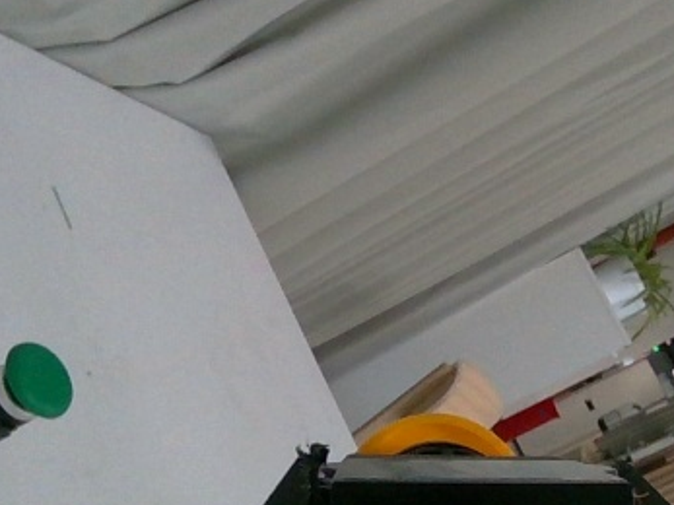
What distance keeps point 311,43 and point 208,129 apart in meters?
0.196

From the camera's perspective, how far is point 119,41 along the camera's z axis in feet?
2.325

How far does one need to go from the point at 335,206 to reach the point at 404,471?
1.133 metres

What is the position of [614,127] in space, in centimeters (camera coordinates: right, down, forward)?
(52.4, -23.6, 144.3)

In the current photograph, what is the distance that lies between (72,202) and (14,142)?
2.45 inches

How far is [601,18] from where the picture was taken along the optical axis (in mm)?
959

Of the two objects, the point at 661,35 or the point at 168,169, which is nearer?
the point at 168,169

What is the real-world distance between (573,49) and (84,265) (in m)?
0.775

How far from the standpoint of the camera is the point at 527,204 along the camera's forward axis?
66.01 inches

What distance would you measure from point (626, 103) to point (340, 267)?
23.39 inches

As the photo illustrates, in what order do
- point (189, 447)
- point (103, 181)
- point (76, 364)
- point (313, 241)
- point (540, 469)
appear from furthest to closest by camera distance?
point (313, 241), point (103, 181), point (189, 447), point (76, 364), point (540, 469)

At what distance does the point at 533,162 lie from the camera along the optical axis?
1421 mm

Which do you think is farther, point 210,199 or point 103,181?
point 210,199

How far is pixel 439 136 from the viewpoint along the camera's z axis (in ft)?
3.740

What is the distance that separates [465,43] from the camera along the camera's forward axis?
995 millimetres

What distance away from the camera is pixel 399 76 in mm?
1016

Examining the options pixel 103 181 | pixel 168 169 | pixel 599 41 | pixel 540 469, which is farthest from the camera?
pixel 599 41

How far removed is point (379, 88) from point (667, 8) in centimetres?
43.3

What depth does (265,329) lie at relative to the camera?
0.857 metres

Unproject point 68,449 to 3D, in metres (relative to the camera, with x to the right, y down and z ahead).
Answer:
(-0.161, 0.119, 0.470)

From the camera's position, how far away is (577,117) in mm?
1303

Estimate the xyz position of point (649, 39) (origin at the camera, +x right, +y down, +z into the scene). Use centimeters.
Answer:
(47.9, -32.6, 117.4)
